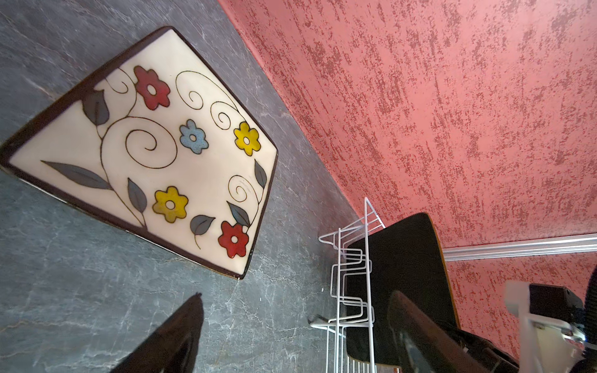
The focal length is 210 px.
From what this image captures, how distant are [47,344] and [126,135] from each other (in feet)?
0.493

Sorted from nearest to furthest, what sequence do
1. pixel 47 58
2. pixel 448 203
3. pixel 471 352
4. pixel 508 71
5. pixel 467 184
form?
pixel 47 58, pixel 471 352, pixel 508 71, pixel 467 184, pixel 448 203

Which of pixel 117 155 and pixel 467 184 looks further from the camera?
pixel 467 184

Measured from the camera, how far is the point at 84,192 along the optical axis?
0.508 ft

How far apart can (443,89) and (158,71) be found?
0.466 metres

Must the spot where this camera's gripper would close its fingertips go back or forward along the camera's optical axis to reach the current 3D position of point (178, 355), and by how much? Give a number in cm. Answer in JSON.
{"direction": "back", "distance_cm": 1.7}

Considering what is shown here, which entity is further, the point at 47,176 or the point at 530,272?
the point at 530,272

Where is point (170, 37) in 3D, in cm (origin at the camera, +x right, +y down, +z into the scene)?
(-14.7, -16.2, 24.6)

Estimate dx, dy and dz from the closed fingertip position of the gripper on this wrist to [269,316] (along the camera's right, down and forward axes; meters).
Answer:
(-0.036, 0.118, 0.195)

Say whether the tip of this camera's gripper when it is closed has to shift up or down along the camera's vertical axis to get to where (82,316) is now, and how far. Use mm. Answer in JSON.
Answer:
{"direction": "down", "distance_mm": 36}

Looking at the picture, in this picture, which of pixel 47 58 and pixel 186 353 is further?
pixel 47 58

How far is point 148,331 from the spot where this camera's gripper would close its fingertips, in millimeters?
163

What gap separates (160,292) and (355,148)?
0.478 meters

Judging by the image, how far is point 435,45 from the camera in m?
0.355

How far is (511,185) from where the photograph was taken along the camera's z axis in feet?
1.700

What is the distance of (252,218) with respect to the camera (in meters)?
0.285

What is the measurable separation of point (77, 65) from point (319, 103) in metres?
0.388

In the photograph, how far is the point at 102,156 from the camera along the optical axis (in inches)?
6.85

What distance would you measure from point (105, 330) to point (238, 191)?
0.560 ft

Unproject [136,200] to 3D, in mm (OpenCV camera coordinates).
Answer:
(-140, 12, 184)

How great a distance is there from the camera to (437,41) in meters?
0.350

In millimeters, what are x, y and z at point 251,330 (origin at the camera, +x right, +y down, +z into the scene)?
(-56, 168, 260)

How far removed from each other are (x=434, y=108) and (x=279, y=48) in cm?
33.3

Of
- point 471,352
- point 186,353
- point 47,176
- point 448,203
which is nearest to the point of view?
point 186,353

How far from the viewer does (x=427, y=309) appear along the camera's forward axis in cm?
29.0

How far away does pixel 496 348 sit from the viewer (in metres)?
0.215

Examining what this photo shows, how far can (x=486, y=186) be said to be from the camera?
535 mm
